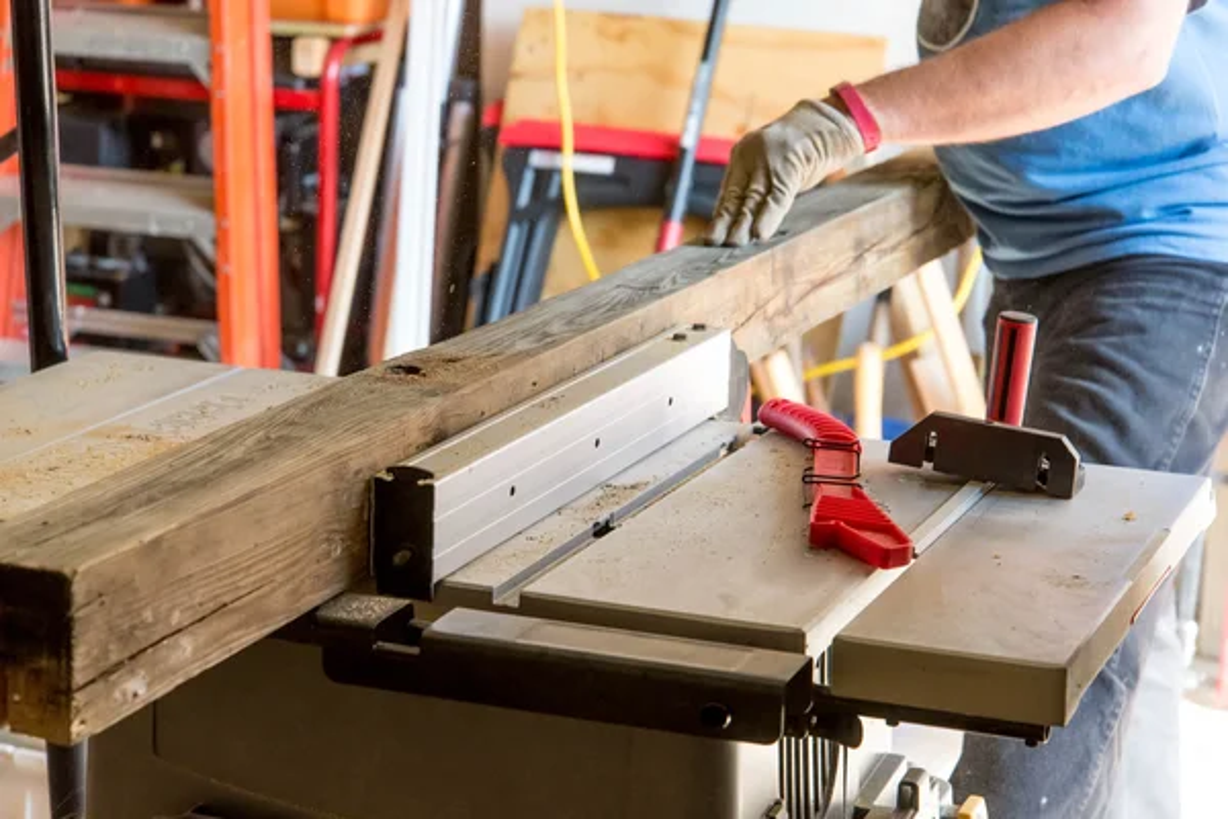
further back: pixel <179, 400> or pixel <1177, 396>: Pixel <1177, 396>
further back: pixel <819, 631> or pixel <41, 181>: Pixel <41, 181>
distance from camera to the gray work glove: 3.17 metres
real distance the gray work glove near <780, 170> to pixel <41, 181>: 0.86 metres
